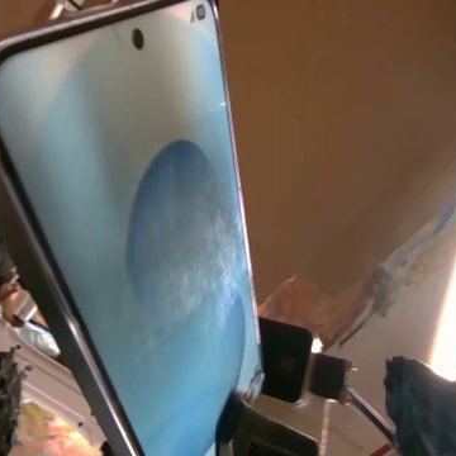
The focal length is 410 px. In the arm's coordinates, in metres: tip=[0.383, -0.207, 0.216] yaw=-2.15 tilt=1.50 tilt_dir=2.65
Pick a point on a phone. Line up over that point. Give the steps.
Phone: at (85, 113)
Where the gripper would land: (138, 331)
Error right in the picture ≈ 0.033 m (as if seen from straight overhead; perspective puts the point's pixel left of the landing spot)
Error up in the picture ≈ 0.000 m
Picture right, in the arm's axes = (cos(yaw), sin(yaw)) = (cos(-2.15), sin(-2.15)) = (-0.547, -0.837)
Picture up, in the arm's axes = (-sin(yaw), cos(yaw)) = (0.837, -0.547)
Move = error right × picture right + error up × picture up = 0.033 × (-0.547, -0.837) + 0.000 × (0.837, -0.547) = (-0.018, -0.028) m
New position = tip + move = (0.383, -0.207) + (-0.018, -0.028) = (0.365, -0.235) m
Length of the move = √((-0.018)² + (-0.028)²) = 0.033 m
Lined up before moving (within 0.02 m)? 0.033 ≥ 0.02, so no
